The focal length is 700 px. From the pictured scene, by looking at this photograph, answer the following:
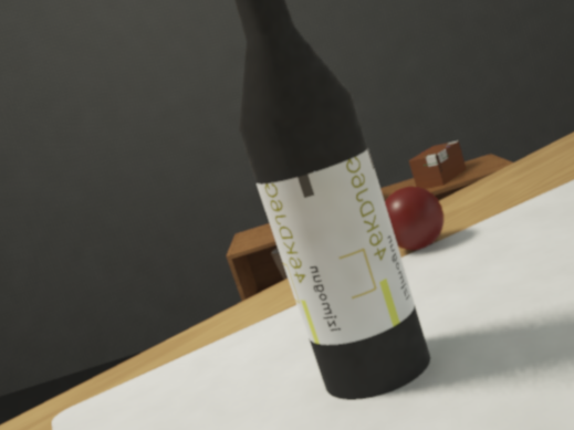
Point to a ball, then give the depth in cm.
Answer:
(415, 217), 69.4 cm

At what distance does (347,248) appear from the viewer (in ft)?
1.411

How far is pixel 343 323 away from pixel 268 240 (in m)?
1.157

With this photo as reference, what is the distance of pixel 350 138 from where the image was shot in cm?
42.9

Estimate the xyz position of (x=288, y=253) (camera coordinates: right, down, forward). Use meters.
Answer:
(0.001, 0.025, 0.448)

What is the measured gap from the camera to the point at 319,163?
1.379 ft

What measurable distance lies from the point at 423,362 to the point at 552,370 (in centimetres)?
8.7

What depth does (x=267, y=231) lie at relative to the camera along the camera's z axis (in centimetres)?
169.7

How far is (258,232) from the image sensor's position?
171.9 cm

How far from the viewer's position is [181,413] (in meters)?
0.526

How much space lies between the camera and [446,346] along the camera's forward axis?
48.4cm

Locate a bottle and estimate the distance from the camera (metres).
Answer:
(320, 191), 0.423 metres

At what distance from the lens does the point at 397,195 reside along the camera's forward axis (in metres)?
0.712

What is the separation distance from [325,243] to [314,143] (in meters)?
0.062

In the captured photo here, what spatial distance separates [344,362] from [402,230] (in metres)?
0.275

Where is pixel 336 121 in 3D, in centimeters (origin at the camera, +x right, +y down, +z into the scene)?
(3.0, -5.7, 42.3)
